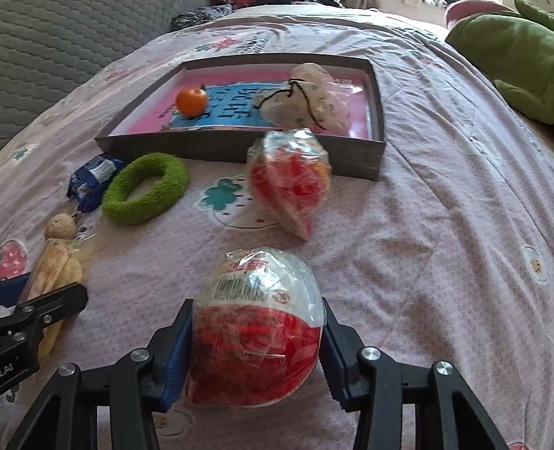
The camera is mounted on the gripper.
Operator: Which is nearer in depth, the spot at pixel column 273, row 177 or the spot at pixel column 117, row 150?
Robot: the spot at pixel column 273, row 177
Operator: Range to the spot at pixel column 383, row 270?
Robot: approx. 14.2 cm
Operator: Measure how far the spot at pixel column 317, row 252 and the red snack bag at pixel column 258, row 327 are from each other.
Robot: approx. 8.2 cm
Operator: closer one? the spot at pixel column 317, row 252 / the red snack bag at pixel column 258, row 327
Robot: the red snack bag at pixel column 258, row 327
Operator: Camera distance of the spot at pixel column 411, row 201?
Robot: approx. 17.3 cm
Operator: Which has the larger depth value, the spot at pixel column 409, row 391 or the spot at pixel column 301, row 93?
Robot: the spot at pixel column 301, row 93
